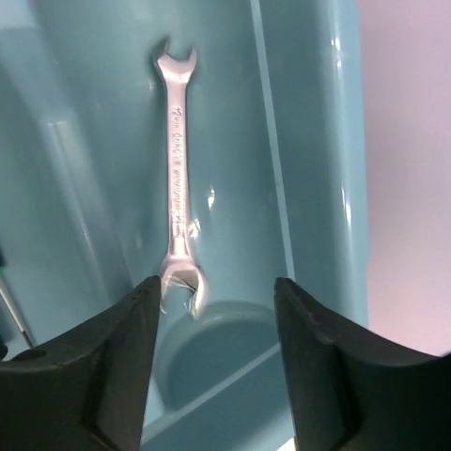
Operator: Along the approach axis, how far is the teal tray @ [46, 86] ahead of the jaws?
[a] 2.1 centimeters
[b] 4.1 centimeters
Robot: b
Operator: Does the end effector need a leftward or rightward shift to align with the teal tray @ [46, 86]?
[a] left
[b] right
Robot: a
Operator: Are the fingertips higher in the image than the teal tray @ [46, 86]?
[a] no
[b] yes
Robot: a
